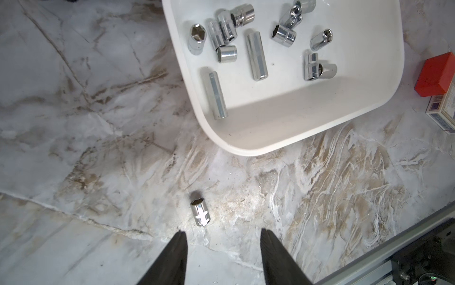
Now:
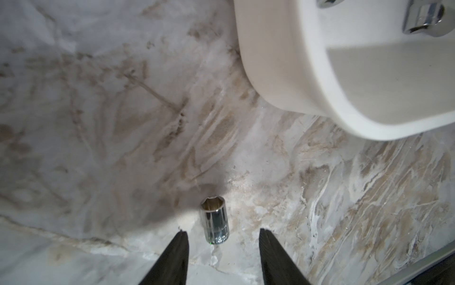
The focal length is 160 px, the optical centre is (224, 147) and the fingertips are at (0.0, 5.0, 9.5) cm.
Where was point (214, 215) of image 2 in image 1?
[199, 206]
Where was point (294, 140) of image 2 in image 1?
[246, 157]
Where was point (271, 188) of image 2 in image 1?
[237, 189]
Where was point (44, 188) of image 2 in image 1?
[109, 203]
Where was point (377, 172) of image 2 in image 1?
[318, 169]
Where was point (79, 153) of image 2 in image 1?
[125, 182]
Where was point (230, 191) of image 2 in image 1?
[209, 194]
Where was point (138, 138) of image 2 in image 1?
[152, 170]
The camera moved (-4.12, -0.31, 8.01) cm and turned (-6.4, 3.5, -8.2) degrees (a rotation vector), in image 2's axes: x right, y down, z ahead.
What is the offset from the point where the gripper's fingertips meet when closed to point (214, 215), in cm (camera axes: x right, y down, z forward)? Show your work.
Same point in image 1: (199, 206)
Lens distortion: small
Corrected for the turn = (199, 206) rotated by (6.4, -3.5, 8.2) degrees = (183, 182)
Shift in y = 182 - 215 = -33 px
Pixels from centre = 182 - 147 = 35 px
Depth = (focal length * move down - pixels from centre * move ahead) / shift = (160 * (-0.31) - 35 * 8.01) / (-33) = (-49.6 - 280.35) / (-33) = -329.95 / (-33) = 10.0 cm
Right of the camera ~ -0.6 cm
Down from the camera ~ 3.9 cm
From the fingertips = (right, down, depth) - fingertips = (-0.6, 3.9, 10.0) - (0.0, 5.0, 9.5) = (-0.6, -1.1, 0.5) cm
Is that point where the fingertips would close? maybe
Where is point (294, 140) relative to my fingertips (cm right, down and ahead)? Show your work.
Same point in image 1: (246, 157)
Lens distortion: small
Corrected for the turn = (246, 157) rotated by (6.4, -3.5, 8.2) degrees = (236, 141)
Shift in x = 236 - 294 = -58 px
Pixels from centre = 236 - 224 = 12 px
Depth = (focal length * move right - pixels from centre * move ahead) / shift = (160 * (-4.12) - 12 * 8.01) / (-58) = (-659.2 - 96.12) / (-58) = -755.32 / (-58) = 13.0 cm
Right of the camera = (x - centre x) * depth / focal length = (294 - 224) * 13.0 / 160 = 5.7 cm
Down from the camera = (y - centre y) * depth / focal length = (140 - 147) * 13.0 / 160 = -0.6 cm
From the fingertips = (right, down, depth) - fingertips = (5.7, -0.6, 13.0) - (0.0, 5.0, 9.5) = (5.7, -5.6, 3.5) cm
Is that point where the fingertips would close? no
